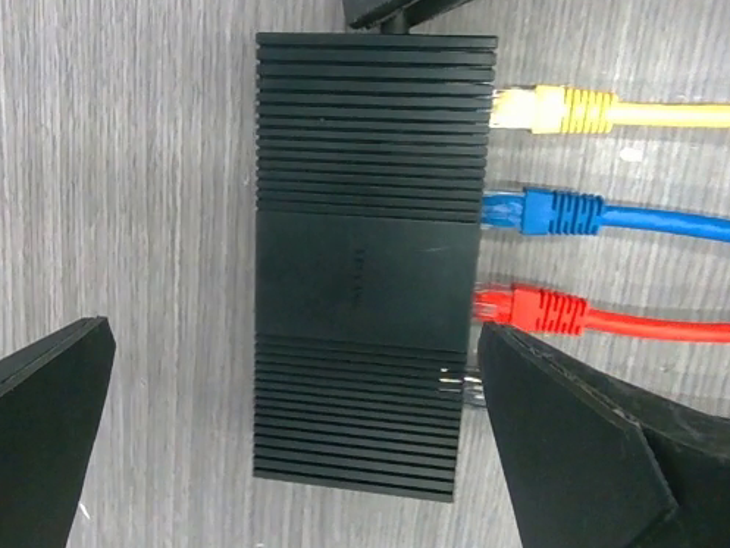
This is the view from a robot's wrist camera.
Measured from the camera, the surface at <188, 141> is 8.2 in away.
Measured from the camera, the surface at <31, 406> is 4.0 in away.
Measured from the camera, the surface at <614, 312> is 8.3 in away.
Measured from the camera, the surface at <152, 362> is 9.1 in away.
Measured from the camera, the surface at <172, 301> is 8.8 in away.
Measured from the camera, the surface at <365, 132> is 7.0 in away.
